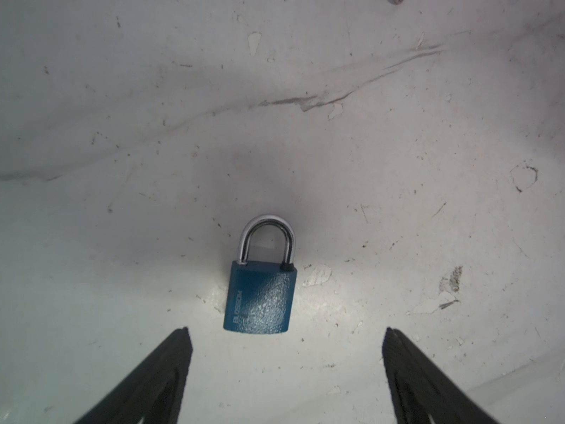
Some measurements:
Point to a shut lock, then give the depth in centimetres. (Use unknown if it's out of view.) 259,297, 13.1 cm
